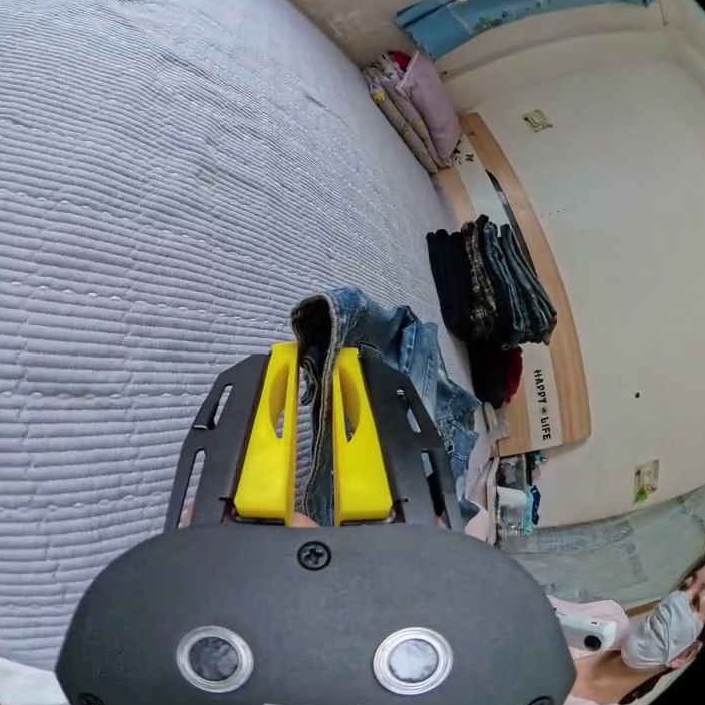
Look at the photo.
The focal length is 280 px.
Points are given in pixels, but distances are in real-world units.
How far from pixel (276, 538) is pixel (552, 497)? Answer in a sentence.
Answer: A straight line from pixel (552, 497) to pixel (276, 538) would be 184.3 cm long.
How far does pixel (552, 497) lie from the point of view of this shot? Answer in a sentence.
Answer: From where the picture was taken, pixel (552, 497) is about 126.1 cm away.
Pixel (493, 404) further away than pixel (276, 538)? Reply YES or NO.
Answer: YES
